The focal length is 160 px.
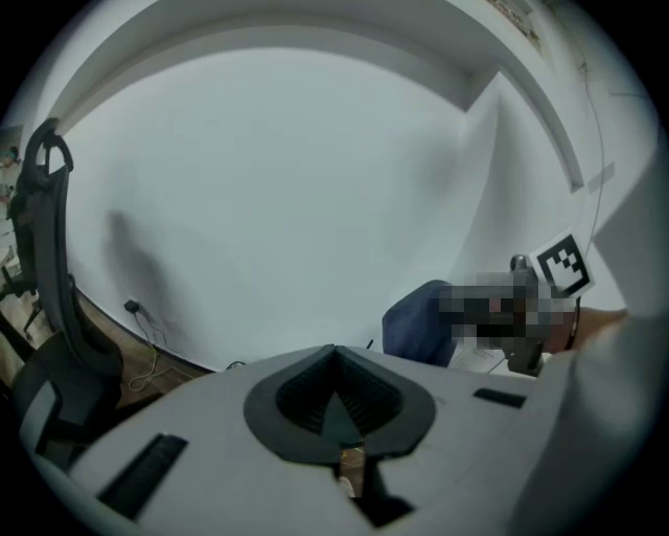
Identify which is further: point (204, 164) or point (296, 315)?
point (296, 315)

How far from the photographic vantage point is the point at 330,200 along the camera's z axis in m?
0.343

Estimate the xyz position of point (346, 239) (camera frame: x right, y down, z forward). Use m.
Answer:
(0.029, -0.072, 0.385)

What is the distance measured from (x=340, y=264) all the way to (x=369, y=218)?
5.48 inches

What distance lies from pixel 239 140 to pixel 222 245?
0.265 m

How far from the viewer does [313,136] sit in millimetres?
279

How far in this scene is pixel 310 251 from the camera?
15.56 inches

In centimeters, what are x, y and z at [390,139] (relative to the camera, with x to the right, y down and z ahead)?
(12.4, -28.9, 28.6)

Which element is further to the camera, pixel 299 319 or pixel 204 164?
pixel 299 319

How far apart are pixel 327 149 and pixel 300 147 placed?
5.9 cm

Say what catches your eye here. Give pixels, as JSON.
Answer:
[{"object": "cloth", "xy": [417, 321]}]

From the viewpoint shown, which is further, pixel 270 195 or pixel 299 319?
pixel 299 319

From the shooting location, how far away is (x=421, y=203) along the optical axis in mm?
351

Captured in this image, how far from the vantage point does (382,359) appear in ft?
0.278

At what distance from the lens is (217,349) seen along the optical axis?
540 mm

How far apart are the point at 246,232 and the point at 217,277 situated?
0.179m

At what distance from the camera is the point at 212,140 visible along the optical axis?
253 millimetres

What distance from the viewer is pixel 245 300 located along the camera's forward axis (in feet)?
1.472
